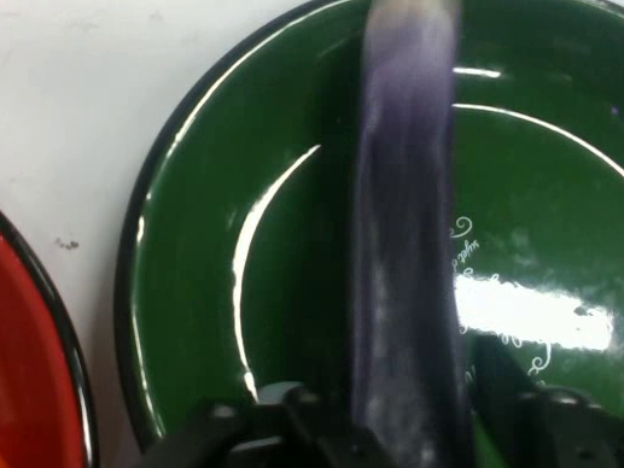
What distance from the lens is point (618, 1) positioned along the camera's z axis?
0.292 metres

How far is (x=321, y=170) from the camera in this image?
256 millimetres

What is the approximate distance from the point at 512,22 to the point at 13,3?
0.178 metres

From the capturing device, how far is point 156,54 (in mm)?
266

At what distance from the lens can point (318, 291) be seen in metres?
0.241

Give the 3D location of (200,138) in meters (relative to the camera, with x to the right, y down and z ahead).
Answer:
(-0.034, -0.029, 0.223)

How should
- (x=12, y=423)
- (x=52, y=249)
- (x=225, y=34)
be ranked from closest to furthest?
1. (x=12, y=423)
2. (x=52, y=249)
3. (x=225, y=34)

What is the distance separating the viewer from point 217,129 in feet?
0.748

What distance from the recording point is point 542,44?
254 mm

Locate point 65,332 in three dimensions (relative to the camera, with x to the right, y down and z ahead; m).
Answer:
(-0.066, 0.026, 0.194)

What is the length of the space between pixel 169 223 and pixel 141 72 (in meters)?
0.076

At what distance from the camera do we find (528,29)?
0.822ft

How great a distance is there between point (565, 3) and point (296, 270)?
12.3 centimetres

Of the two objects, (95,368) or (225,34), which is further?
(225,34)

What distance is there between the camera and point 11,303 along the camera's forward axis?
0.203m

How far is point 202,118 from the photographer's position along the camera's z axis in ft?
0.724

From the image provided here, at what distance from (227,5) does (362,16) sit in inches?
2.48

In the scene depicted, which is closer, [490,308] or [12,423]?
[12,423]

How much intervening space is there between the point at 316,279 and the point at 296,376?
0.109 ft

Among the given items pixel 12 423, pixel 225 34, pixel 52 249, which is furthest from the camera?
pixel 225 34

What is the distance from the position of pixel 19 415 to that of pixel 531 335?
161 mm

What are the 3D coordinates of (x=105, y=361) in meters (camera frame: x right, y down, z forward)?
(-0.065, 0.040, 0.226)

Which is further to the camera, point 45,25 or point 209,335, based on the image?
point 45,25
